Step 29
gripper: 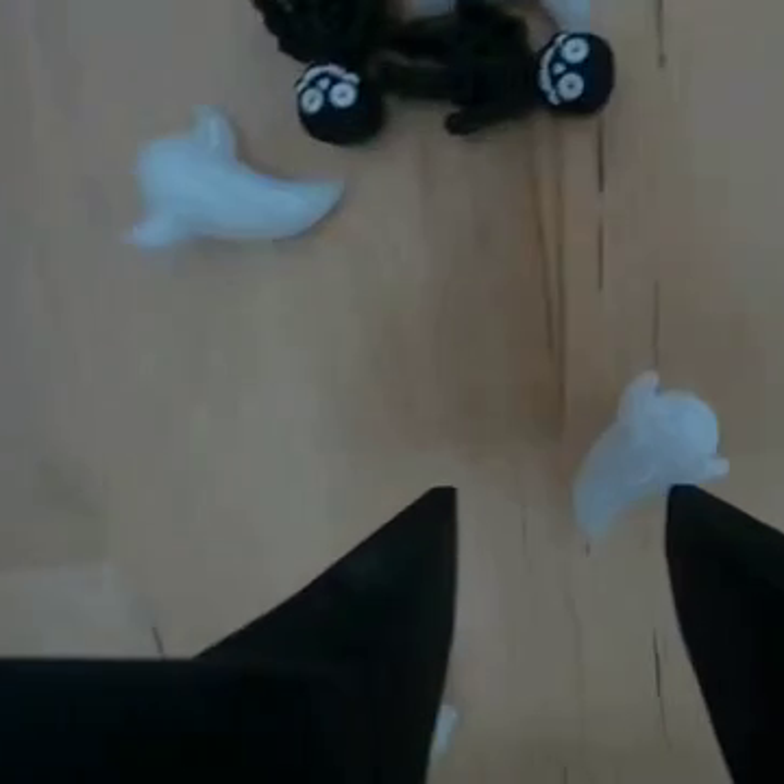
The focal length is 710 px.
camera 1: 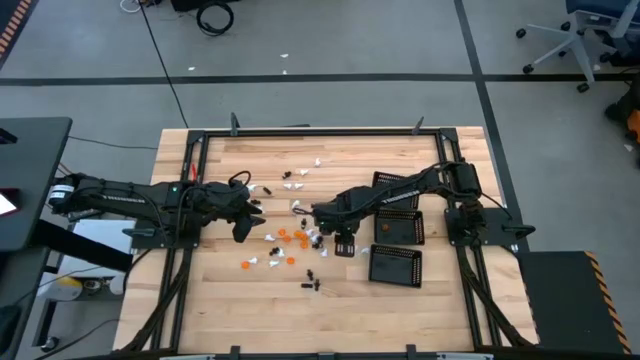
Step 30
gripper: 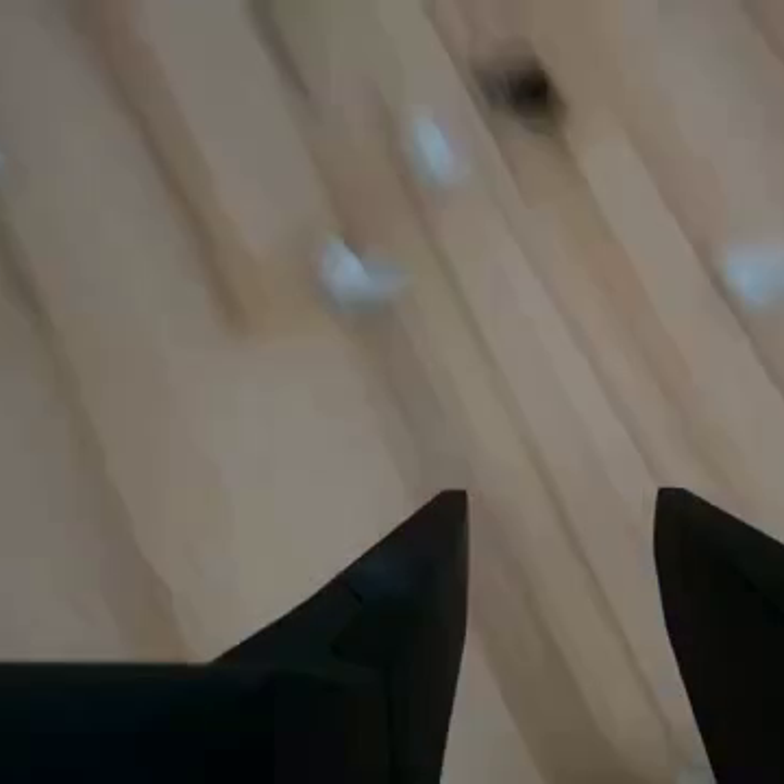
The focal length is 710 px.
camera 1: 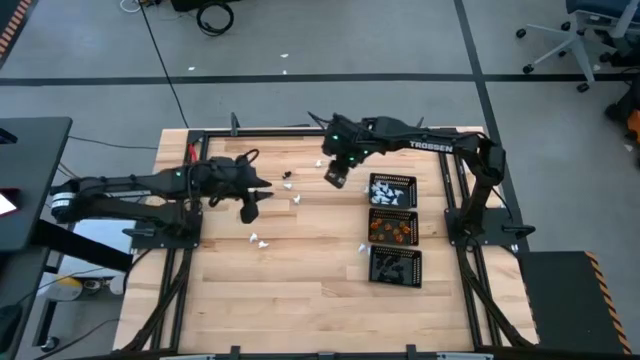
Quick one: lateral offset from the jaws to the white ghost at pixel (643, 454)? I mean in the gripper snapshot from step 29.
Something like 1.6 centimeters to the right.
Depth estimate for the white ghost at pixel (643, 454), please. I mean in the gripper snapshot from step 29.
About 12.3 centimeters from the camera.
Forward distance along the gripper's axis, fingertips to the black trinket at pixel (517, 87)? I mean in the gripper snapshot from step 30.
22.2 centimeters or so.
